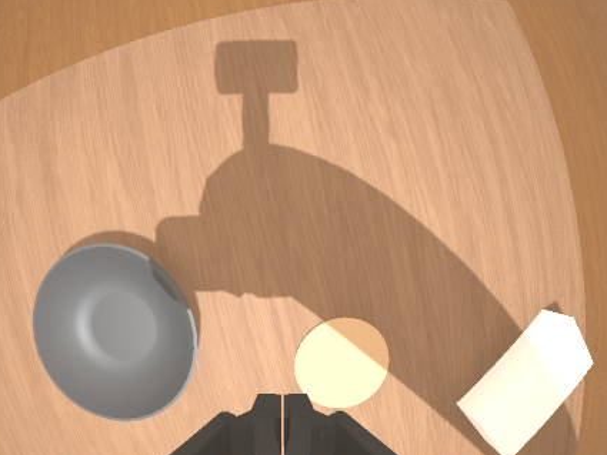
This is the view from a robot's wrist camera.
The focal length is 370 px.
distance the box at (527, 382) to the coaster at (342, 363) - 0.204 meters
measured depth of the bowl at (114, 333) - 0.324 meters
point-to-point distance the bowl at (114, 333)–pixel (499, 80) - 0.514 meters
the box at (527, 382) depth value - 0.315 meters
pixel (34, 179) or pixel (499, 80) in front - Pixel (34, 179)
